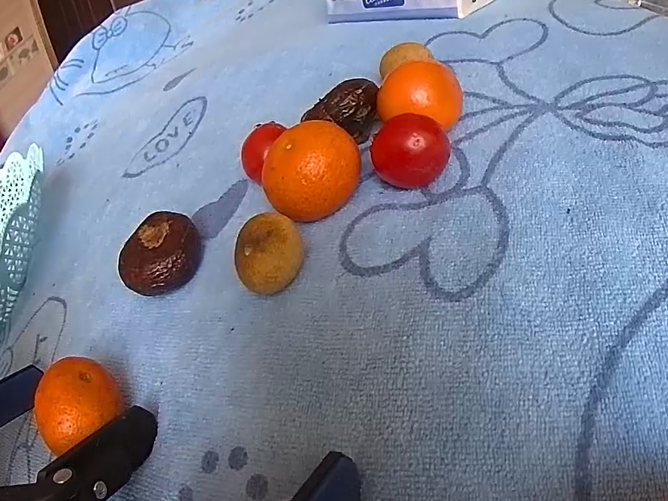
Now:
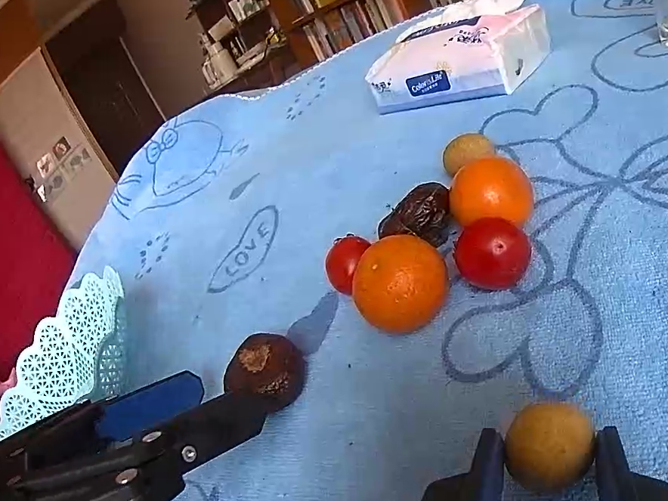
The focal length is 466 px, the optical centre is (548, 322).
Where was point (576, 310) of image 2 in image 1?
[485, 216]
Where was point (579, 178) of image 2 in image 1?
[513, 98]
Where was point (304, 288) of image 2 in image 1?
[216, 173]
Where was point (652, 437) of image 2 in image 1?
[546, 350]
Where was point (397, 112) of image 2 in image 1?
[345, 22]
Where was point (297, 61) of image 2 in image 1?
out of view
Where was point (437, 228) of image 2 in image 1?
[360, 124]
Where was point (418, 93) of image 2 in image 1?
[370, 5]
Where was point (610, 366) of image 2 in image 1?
[511, 273]
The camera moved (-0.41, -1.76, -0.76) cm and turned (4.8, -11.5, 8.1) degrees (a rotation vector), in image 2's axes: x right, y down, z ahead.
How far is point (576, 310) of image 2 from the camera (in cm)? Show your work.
Same point in image 1: (485, 216)
Lens distortion: small
Corrected for the turn = (485, 216) rotated by (-4.8, 11.5, -8.1) degrees = (568, 260)
Parallax in y = 260 − 310 = -50 px
Pixels from centre = 260 − 322 = -62 px
Depth = (focal length × move down − pixels from centre × move ahead) ÷ parallax = (466 × (-1.76) − (-62) × (-0.76)) ÷ (-50) = (-820.16 − 47.12) ÷ (-50) = -867.28 ÷ (-50) = 17.3 cm
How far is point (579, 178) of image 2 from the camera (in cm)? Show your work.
Same point in image 1: (513, 98)
Lens distortion: too large to triangulate
Estimated depth ≈ 21.6 cm
